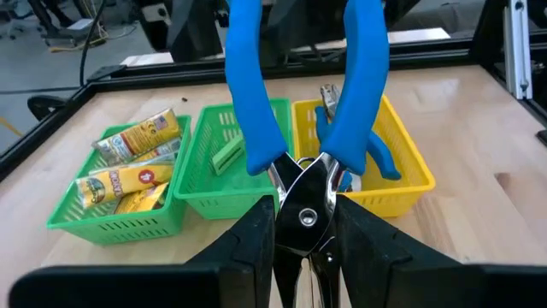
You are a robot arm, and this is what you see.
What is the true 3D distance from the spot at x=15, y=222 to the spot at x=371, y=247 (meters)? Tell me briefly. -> Going straight from the spot at x=15, y=222 to the spot at x=371, y=247 covers 0.431 meters.
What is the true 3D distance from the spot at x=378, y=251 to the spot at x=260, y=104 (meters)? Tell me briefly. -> Going straight from the spot at x=378, y=251 to the spot at x=260, y=104 covers 0.060 meters.
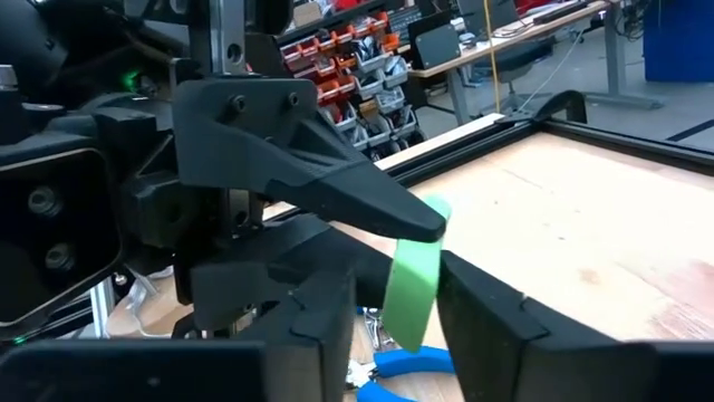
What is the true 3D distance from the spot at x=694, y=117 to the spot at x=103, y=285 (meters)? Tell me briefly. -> Going straight from the spot at x=694, y=117 to the spot at x=103, y=285 covers 2.851 meters.
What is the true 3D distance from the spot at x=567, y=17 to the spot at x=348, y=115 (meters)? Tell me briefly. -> Going straight from the spot at x=567, y=17 to the spot at x=348, y=115 covers 1.391 meters.
